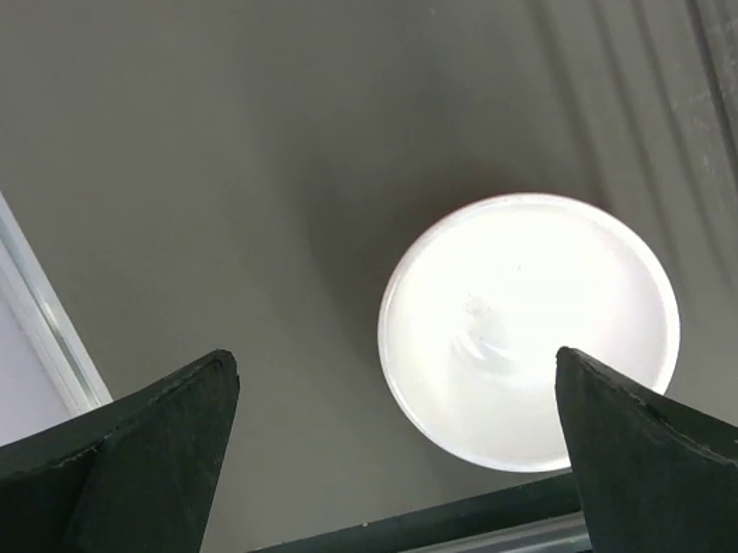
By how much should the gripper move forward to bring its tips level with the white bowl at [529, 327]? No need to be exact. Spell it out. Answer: Eight centimetres
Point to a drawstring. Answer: No drawstring in this image
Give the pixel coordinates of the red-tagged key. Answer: Red-tagged key not found
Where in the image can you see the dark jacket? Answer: No dark jacket in this image
